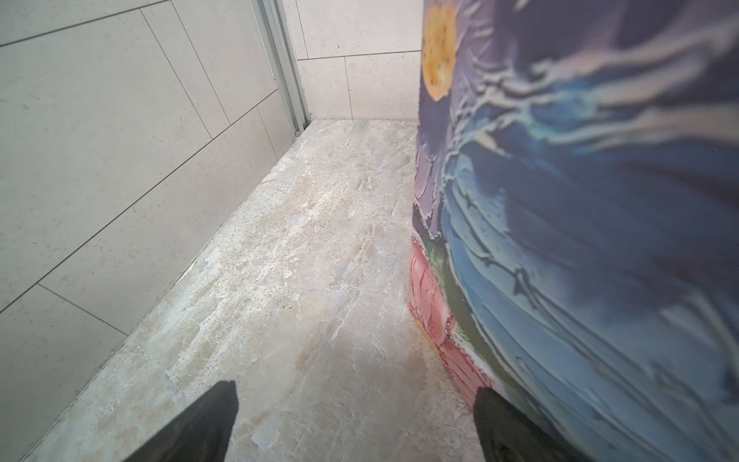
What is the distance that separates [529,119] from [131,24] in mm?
341

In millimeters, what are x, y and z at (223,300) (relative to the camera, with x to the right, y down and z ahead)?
(-113, 45, 220)

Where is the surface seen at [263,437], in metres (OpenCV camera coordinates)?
(-0.055, 0.105, 0.151)

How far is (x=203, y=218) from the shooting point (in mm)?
321

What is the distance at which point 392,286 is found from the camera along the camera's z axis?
20.5 cm

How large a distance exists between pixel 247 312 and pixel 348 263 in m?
0.090

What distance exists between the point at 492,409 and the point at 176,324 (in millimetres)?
231

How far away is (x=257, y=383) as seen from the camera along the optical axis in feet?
0.565

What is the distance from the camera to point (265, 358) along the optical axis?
182 millimetres

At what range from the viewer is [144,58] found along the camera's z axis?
0.246 meters

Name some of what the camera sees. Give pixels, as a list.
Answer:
- bag (579, 240)

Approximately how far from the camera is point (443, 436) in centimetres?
13.9

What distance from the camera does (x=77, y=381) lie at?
0.228 meters

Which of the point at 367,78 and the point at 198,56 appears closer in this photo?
the point at 198,56

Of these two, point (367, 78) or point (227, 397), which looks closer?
point (227, 397)

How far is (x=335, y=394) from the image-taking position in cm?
16.1

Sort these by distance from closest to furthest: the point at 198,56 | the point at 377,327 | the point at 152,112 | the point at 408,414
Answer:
the point at 408,414 < the point at 377,327 < the point at 152,112 < the point at 198,56

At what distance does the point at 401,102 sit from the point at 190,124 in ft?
0.972
